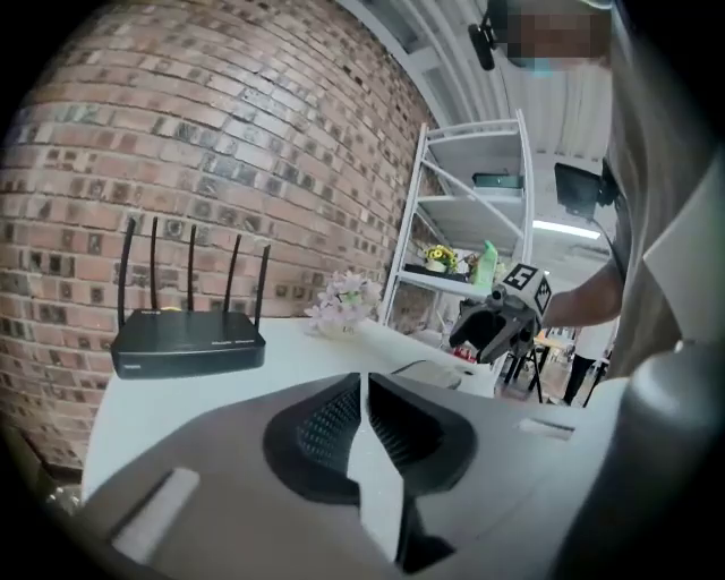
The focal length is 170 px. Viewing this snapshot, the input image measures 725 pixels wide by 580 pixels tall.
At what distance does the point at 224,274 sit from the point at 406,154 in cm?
106.7

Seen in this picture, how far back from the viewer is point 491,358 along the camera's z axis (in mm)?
204

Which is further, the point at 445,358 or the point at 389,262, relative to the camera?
the point at 389,262

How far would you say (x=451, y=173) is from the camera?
1068 millimetres

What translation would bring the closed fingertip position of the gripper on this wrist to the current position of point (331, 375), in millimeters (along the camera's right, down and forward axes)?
(-68, 119, 202)

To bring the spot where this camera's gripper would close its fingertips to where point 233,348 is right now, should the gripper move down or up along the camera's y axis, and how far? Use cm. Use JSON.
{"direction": "down", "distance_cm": 4.3}

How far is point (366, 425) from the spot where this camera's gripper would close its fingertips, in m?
0.17

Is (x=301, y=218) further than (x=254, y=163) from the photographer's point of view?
Yes

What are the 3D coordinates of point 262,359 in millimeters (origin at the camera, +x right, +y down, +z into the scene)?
(-179, 129, 269)

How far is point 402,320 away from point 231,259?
1.08 meters

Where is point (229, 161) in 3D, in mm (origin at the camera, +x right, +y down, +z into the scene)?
(-345, -332, 315)

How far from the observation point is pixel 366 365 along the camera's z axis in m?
0.38

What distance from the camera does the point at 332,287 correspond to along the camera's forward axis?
47.1cm

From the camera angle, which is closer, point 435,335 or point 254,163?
point 254,163

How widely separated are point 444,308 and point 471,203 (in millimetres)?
1320

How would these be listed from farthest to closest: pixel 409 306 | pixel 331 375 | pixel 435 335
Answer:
1. pixel 435 335
2. pixel 409 306
3. pixel 331 375

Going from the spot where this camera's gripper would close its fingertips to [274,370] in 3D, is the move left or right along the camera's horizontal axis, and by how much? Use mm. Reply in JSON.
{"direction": "left", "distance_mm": 166}

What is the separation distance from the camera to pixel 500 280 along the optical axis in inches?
10.68

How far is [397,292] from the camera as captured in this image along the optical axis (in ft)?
3.45

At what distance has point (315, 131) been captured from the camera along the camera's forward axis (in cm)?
45.2

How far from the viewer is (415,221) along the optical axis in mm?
1037

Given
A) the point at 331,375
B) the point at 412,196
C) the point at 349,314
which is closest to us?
the point at 331,375

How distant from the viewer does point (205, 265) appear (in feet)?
1.14

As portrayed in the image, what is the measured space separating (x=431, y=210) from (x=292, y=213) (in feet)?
2.69

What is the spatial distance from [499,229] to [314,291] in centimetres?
108.1

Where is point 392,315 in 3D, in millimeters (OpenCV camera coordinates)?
(198, 175, 1077)

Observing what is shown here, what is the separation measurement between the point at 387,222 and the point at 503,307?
27.86 inches
